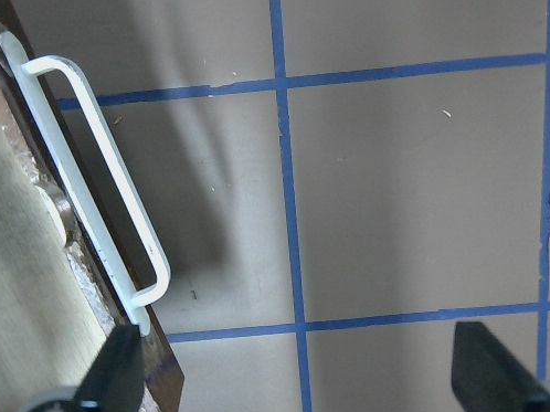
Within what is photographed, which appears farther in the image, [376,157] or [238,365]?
[238,365]

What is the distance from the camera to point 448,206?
0.493 meters

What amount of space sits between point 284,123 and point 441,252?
19.6 cm

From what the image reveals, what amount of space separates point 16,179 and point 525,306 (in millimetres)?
485

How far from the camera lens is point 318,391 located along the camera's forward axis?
1.748 ft

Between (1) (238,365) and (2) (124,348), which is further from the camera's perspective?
(1) (238,365)

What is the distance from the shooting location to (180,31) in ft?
1.485

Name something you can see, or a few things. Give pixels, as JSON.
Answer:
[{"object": "handle", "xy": [96, 177]}]

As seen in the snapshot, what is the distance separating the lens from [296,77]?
0.464m

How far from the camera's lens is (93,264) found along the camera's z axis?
0.320m

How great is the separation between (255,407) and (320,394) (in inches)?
2.70

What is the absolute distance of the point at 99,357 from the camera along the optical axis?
0.404 feet

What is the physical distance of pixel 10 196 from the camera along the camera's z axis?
418 mm

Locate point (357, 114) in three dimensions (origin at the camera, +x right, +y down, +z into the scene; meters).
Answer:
(0.074, -0.083, 0.472)

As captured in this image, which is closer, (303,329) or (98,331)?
(98,331)

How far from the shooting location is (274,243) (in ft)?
1.630

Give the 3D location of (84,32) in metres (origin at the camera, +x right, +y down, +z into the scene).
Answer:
(-0.167, -0.153, 0.451)
